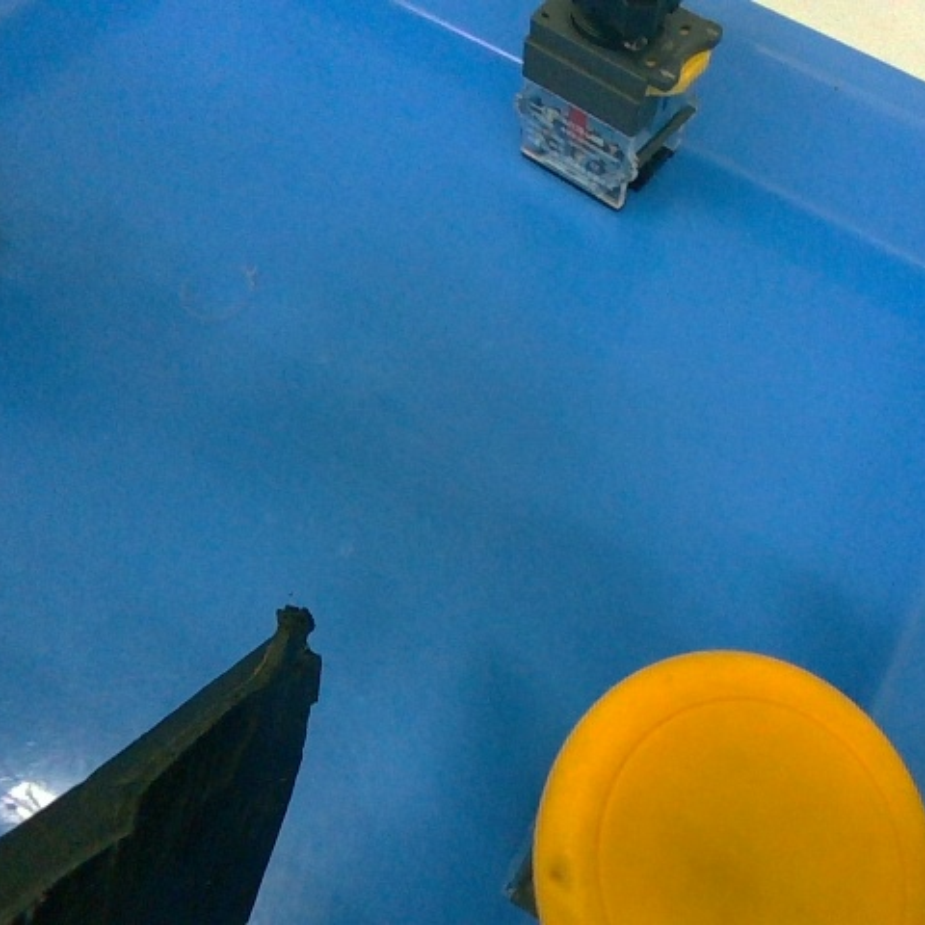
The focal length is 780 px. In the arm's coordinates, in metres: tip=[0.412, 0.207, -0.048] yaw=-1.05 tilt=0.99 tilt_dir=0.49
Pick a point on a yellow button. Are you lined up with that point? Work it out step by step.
Yellow button: pixel (735, 794)
Where the gripper would land, going straight down: (596, 718)
Error right in the picture ≈ 0.008 m
Error up in the picture ≈ -0.018 m
Picture right, in the arm's axes = (cos(yaw), sin(yaw)) = (cos(-1.05), sin(-1.05)) = (0.498, -0.867)
Picture up, in the arm's axes = (-sin(yaw), cos(yaw)) = (0.867, 0.498)
Move = error right × picture right + error up × picture up = 0.008 × (0.498, -0.867) + (-0.018) × (0.867, 0.498) = (-0.012, -0.016) m
Target = tip + move = (0.412, 0.207) + (-0.012, -0.016) = (0.400, 0.191) m
Length of the move = √((-0.012)² + (-0.016)²) = 0.02000 m
Lined up (within 0.02 m)? 0.02000 ≥ 0.02, so no
